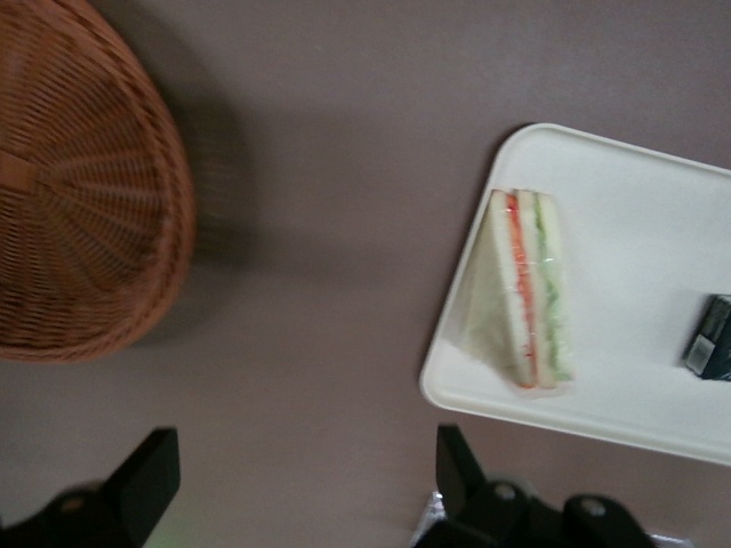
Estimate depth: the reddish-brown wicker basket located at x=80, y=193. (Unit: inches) 13.4
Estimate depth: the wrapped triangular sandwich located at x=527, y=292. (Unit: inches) 12.4
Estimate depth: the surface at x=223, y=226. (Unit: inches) 14.0
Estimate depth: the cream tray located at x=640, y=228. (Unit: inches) 13.4
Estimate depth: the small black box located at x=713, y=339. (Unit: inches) 14.2
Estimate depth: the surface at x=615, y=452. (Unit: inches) 17.2
